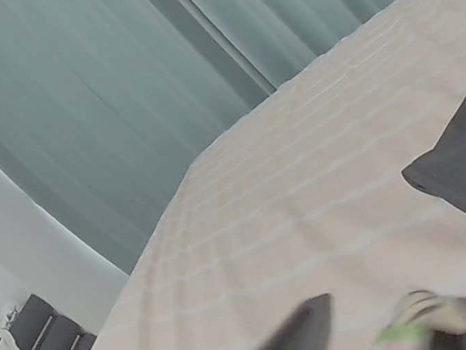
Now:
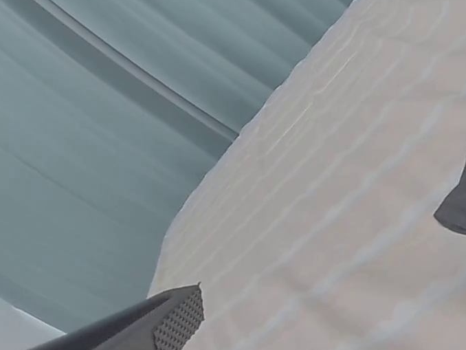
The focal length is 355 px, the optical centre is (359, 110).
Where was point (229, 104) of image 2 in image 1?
[275, 62]
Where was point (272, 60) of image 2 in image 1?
[322, 30]
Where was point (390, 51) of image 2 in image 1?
[417, 46]
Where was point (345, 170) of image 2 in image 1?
[355, 133]
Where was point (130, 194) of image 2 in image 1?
[167, 123]
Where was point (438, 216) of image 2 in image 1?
[404, 173]
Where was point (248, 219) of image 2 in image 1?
[269, 160]
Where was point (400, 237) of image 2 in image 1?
[378, 188]
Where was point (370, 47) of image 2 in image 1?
[404, 39]
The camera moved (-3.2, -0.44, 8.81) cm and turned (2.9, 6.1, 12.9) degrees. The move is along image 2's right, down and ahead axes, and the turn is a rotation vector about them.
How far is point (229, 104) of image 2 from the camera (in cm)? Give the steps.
Same point in image 1: (275, 62)
Lens distortion: too large to triangulate
Estimated depth ≈ 118.5 cm
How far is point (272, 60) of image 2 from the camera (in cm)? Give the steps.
Same point in image 1: (322, 30)
Lens distortion: small
With the camera's turn undone = (322, 30) rotated by (-2.9, -6.1, -12.9) degrees = (269, 62)
Shift in x = 269 - 272 = -3 px, too small to triangulate
Estimated depth ≈ 116.4 cm
